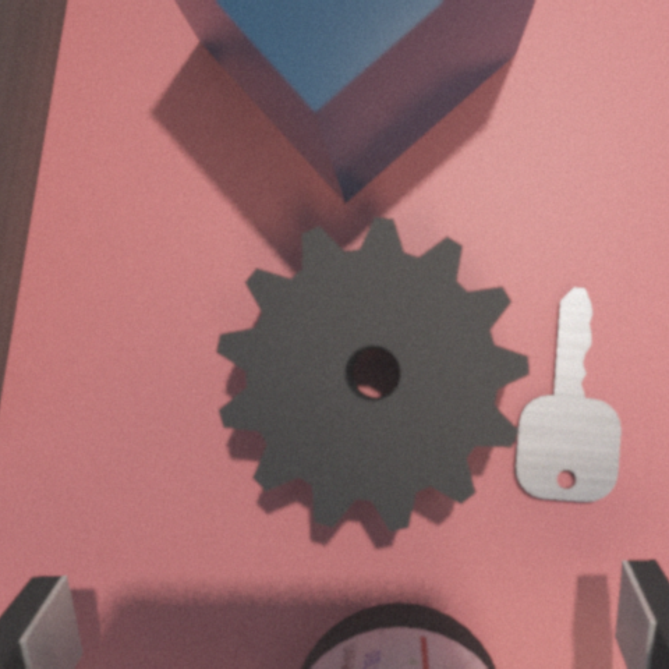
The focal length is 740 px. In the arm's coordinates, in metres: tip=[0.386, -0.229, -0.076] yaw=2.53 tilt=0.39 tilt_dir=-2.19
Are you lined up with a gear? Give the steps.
Gear: at (321, 396)
Going straight down, the gripper lands at: (356, 574)
Gap right in the picture ≈ -0.004 m
Gap up in the picture ≈ 0.037 m
Picture right, in the arm's axes = (cos(yaw), sin(yaw)) = (cos(2.53), sin(2.53)) = (-0.819, 0.574)
Picture up, in the arm's axes = (-sin(yaw), cos(yaw)) = (-0.574, -0.819)
Move = gap right · picture right + gap up · picture up = -0.004 · (-0.819, 0.574) + 0.037 · (-0.574, -0.819) = (-0.018, -0.033) m
Goal = tip + move = (0.386, -0.229) + (-0.018, -0.033) = (0.368, -0.262) m
Distance to move = √((-0.018)² + (-0.033)²) = 0.038 m
Lined up (within 0.02 m)? 0.038 ≥ 0.02, so no
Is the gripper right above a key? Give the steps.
Key: at (569, 421)
Going straight down, the gripper lands at: (356, 574)
Gap right in the picture ≈ 0.043 m
Gap up in the picture ≈ 0.030 m
Picture right, in the arm's axes = (cos(yaw), sin(yaw)) = (cos(2.53), sin(2.53)) = (-0.819, 0.574)
Picture up, in the arm's axes = (-sin(yaw), cos(yaw)) = (-0.574, -0.819)
Move = gap right · picture right + gap up · picture up = 0.043 · (-0.819, 0.574) + 0.030 · (-0.574, -0.819) = (-0.052, 0.000) m
Goal = tip + move = (0.386, -0.229) + (-0.052, 0.000) = (0.334, -0.229) m
Distance to move = √((-0.052)² + 0.000²) = 0.052 m
Lined up (within 0.02 m)? 0.052 ≥ 0.02, so no
